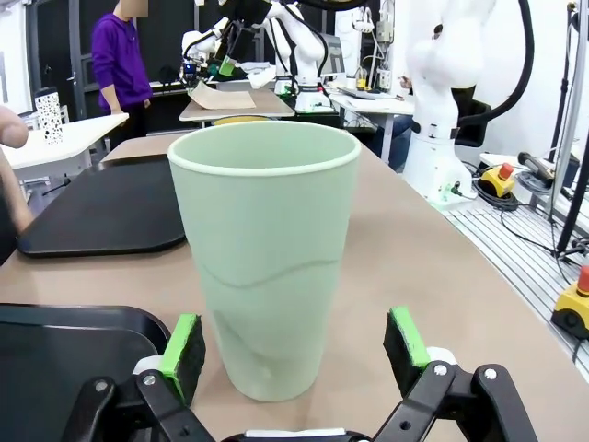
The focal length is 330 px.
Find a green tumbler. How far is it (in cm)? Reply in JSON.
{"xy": [265, 250], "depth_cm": 12.5}
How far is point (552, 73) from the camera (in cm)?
183.8
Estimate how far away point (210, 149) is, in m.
0.174
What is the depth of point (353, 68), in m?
2.986
